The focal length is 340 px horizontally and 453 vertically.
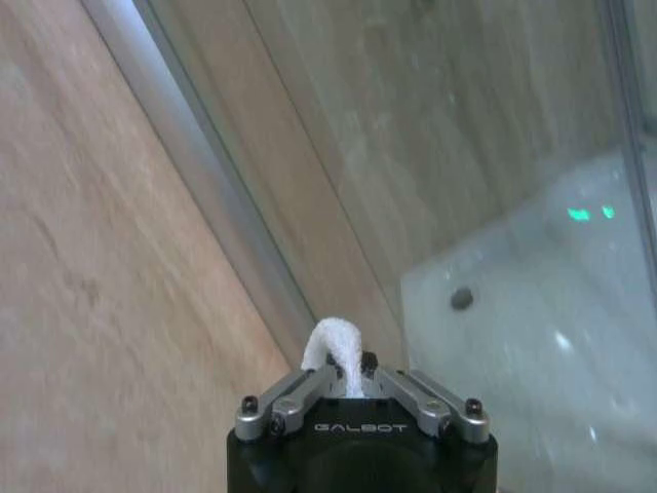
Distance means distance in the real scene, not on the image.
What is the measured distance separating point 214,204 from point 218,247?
3.4 centimetres

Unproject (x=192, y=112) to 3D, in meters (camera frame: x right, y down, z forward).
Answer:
(-0.123, -0.088, 0.289)

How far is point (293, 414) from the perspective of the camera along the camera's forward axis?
12.0 cm

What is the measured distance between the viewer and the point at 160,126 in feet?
0.92

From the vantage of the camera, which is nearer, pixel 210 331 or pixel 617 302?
pixel 210 331

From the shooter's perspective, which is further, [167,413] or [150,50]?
[150,50]

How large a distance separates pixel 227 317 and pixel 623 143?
116.8cm

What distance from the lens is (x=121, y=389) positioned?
7.77 inches

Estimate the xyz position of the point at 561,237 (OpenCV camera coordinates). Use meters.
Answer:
(0.635, -0.024, 0.939)

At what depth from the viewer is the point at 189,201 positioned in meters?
0.30

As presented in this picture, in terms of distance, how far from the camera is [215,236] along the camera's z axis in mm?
309

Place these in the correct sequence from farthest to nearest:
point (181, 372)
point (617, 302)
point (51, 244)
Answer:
point (617, 302), point (181, 372), point (51, 244)

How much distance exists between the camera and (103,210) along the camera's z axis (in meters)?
0.22

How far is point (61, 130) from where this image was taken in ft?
0.71

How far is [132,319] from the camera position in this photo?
0.22 metres

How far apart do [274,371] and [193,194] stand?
0.15 metres

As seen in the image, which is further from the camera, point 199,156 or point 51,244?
point 199,156

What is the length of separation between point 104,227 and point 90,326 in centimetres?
5.3

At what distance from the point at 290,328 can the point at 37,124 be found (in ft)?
0.74

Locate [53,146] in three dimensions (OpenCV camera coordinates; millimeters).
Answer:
(-175, -48, 208)

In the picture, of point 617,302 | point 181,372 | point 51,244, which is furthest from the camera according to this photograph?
point 617,302

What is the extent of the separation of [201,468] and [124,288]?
0.10 m

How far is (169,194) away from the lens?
0.29m
